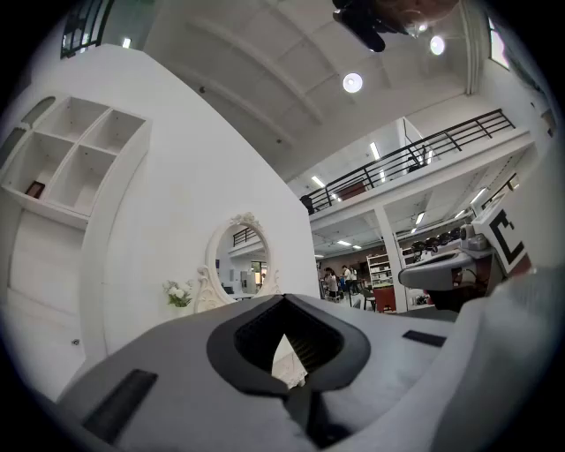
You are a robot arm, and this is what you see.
**is the spot at pixel (232, 193) more distant from the lens than the spot at pixel (199, 280)
True or false?**
true

**Compare the depth of the spot at pixel (346, 253) and the spot at pixel (342, 173); which is closer to the camera?**
The spot at pixel (342, 173) sits closer.

**Does the spot at pixel (285, 139) fall at a range of less than 3 metres from the camera? True or false?**
false

**Depth to the spot at pixel (368, 178), please.**
The camera is 3.16 metres from the spot at pixel (368, 178).

**What's the distance to the spot at pixel (167, 282) from the camera position?**
About 0.48 metres.

**Let me check the distance from the spot at pixel (199, 280) to the spot at pixel (285, 139).**
Close to 5.16 metres.

